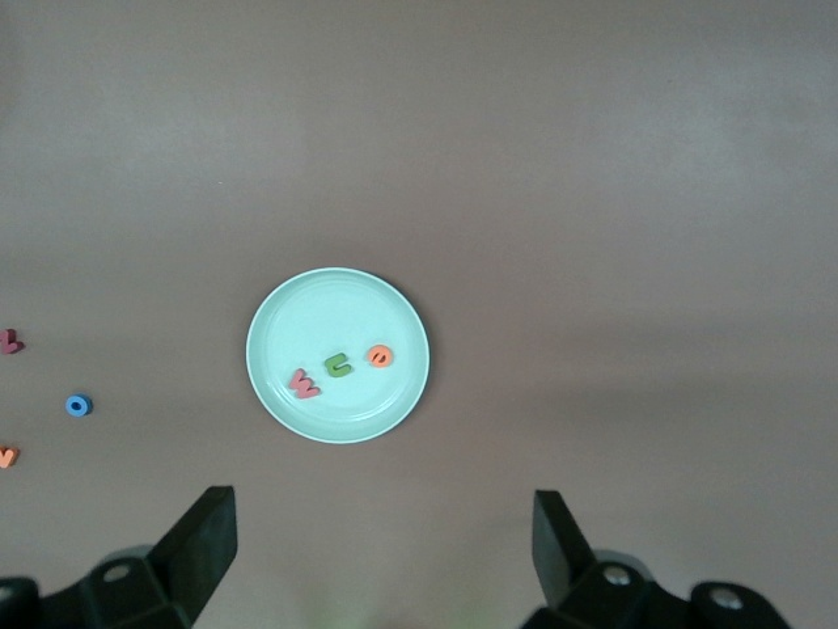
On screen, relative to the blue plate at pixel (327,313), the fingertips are lower.
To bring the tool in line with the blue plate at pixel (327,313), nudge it left.
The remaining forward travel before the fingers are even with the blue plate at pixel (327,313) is 403 mm.
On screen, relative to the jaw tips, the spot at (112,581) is lower.
